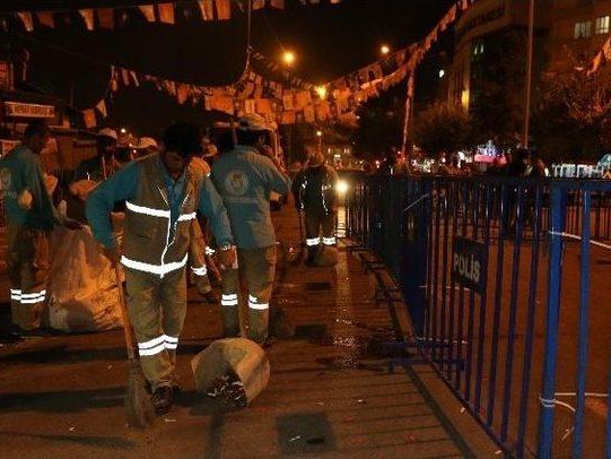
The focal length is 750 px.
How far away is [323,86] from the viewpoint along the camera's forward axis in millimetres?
19351

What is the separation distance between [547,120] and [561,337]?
3210 centimetres

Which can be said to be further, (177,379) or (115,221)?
(115,221)

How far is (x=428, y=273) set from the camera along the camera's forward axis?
5841mm

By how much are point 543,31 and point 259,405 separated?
63758mm

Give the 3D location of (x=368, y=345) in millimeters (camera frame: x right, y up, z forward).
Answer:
(552, -1010, 6547)

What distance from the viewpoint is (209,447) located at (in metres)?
4.33

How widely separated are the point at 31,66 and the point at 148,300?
2270 centimetres

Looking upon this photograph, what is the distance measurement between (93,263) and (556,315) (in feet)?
15.0

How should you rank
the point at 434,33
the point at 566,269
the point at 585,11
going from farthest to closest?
the point at 585,11 > the point at 434,33 > the point at 566,269

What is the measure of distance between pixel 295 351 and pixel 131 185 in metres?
2.31

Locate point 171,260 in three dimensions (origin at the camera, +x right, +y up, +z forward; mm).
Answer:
(-872, -201, 4849)

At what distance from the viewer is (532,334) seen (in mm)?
3863

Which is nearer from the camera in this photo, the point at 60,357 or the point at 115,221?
the point at 60,357

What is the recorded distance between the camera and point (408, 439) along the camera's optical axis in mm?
4410

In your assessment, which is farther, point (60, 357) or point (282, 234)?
point (282, 234)

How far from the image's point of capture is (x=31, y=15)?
1345 cm

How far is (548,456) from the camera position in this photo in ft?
11.9

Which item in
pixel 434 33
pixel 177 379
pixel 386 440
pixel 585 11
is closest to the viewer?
pixel 386 440

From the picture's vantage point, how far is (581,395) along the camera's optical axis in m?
3.39

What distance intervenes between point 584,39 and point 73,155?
43.8m

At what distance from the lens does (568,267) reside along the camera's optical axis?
11058 mm

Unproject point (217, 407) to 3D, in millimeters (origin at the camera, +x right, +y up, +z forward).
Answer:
(-585, -1181, 4969)
